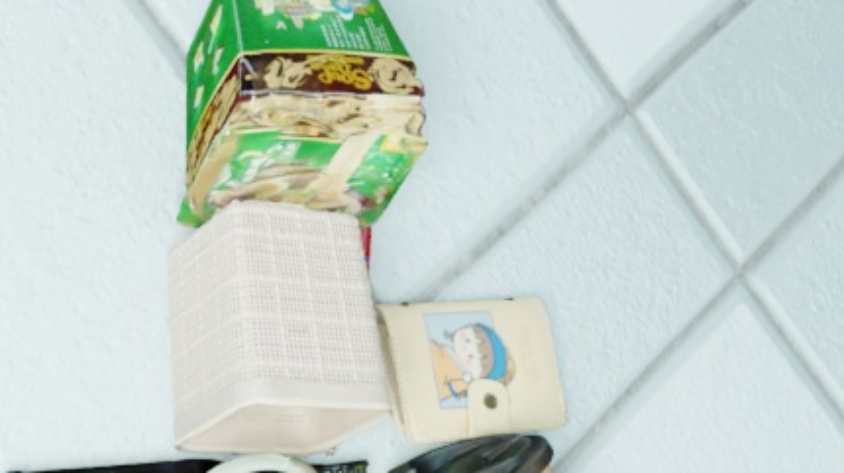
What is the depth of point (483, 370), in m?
1.010
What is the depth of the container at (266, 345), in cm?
92.6
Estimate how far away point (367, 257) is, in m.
0.980
